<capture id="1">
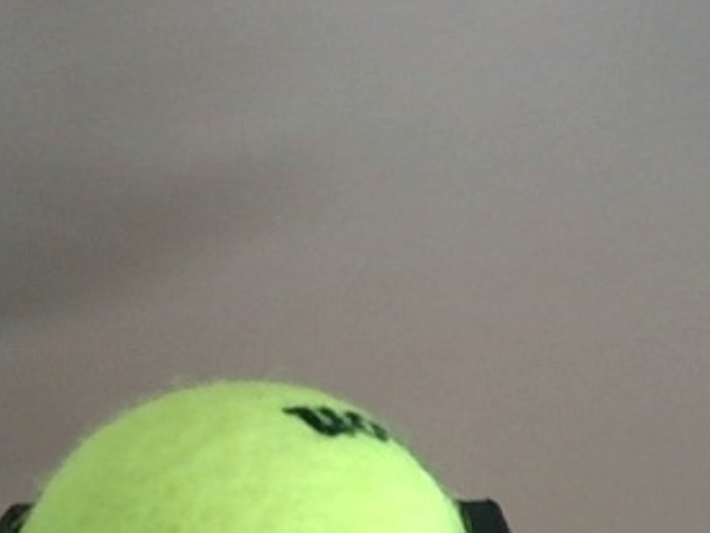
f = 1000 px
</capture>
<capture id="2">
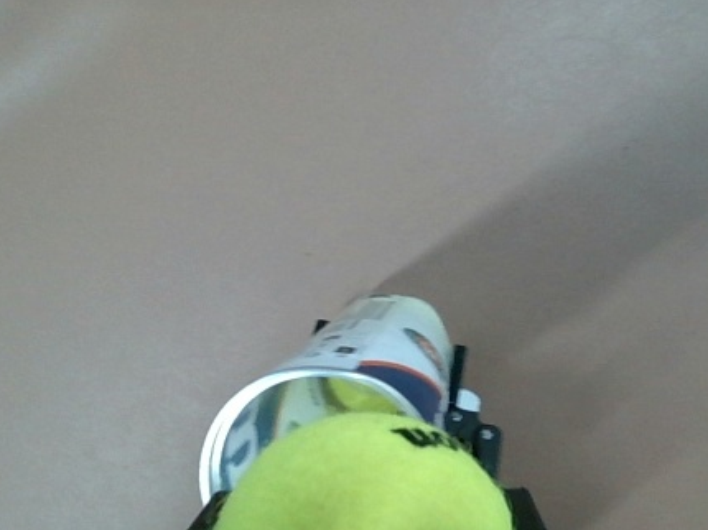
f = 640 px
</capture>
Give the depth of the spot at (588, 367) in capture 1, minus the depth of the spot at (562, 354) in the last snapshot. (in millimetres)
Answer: 77
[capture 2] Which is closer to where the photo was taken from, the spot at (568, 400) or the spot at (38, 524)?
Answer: spot at (568, 400)
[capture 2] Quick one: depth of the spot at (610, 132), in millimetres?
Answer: 365
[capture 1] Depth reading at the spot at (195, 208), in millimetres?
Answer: 402
